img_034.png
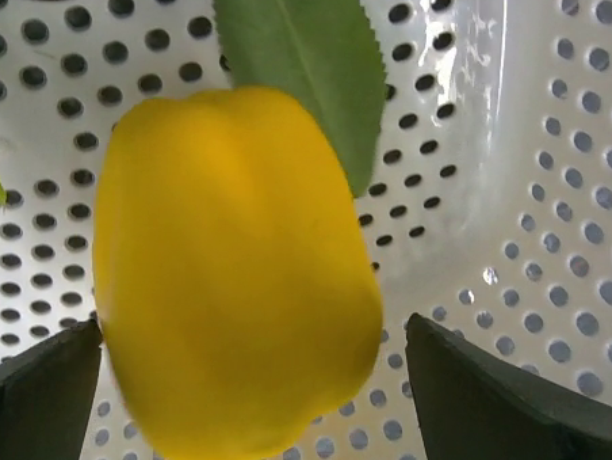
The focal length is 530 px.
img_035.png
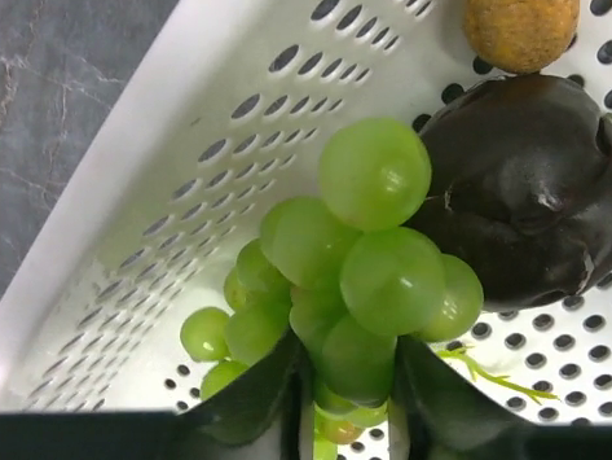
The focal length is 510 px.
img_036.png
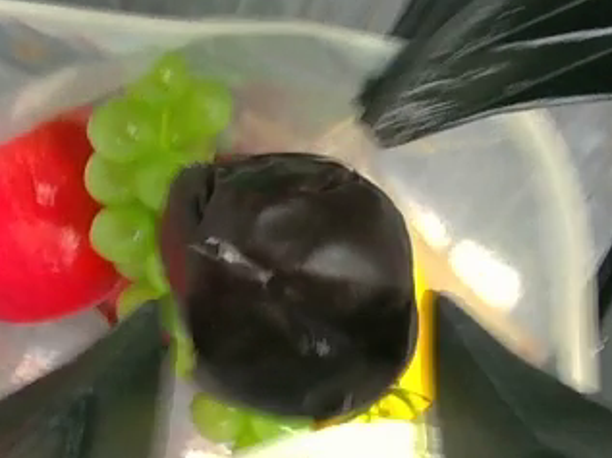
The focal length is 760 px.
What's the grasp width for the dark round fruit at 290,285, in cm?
4.6 cm
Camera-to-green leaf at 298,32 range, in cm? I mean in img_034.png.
14.2 cm
